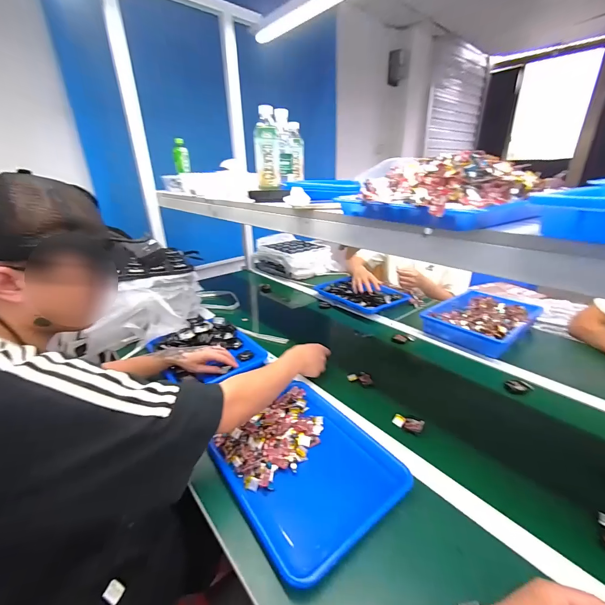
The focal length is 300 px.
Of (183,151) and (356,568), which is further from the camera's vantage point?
(183,151)

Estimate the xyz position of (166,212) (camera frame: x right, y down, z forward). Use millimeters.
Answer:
(-545, -362, 1221)

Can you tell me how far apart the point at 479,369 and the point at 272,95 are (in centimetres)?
146.7

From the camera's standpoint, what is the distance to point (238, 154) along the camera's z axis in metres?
1.323

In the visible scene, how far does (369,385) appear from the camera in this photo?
737 millimetres

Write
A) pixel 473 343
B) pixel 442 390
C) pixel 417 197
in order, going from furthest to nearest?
pixel 473 343 > pixel 442 390 > pixel 417 197

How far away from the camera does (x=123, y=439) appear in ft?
1.329

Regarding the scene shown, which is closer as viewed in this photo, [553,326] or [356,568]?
[356,568]

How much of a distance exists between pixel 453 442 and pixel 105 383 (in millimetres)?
558

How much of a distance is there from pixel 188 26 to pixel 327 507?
1.511m

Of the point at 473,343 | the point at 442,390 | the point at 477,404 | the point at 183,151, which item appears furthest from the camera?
the point at 183,151

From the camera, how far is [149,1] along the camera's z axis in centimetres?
99.9

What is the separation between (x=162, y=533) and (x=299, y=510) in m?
0.284

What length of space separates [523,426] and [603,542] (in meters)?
0.190

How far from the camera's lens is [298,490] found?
0.508 m

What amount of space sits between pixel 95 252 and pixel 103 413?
0.242 meters

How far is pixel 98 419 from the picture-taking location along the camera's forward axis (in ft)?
1.300

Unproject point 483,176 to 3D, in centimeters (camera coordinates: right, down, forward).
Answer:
(23.8, -16.6, 40.0)

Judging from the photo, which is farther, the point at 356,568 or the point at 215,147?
the point at 215,147

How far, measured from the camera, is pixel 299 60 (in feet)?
4.810

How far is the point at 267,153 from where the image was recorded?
752 millimetres

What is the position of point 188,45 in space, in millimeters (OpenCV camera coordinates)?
(-416, -940, 1114)

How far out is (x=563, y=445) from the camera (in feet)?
1.697
